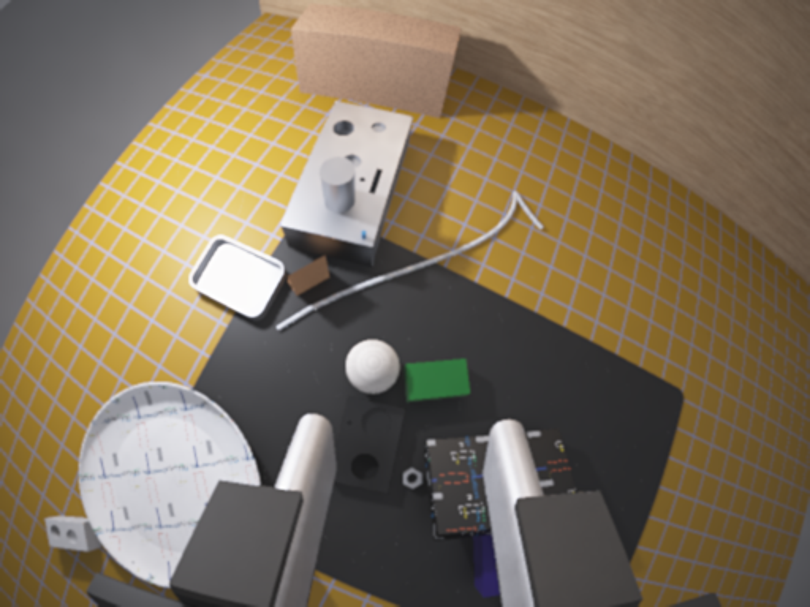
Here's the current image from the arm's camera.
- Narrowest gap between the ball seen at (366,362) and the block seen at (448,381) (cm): 0.7
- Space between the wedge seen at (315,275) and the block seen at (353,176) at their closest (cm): 1.2
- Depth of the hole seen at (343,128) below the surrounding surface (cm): 2.0
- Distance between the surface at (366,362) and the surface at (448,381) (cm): 9.4
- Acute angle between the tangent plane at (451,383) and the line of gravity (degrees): 90
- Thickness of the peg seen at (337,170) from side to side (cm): 3.7
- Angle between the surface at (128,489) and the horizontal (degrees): 0
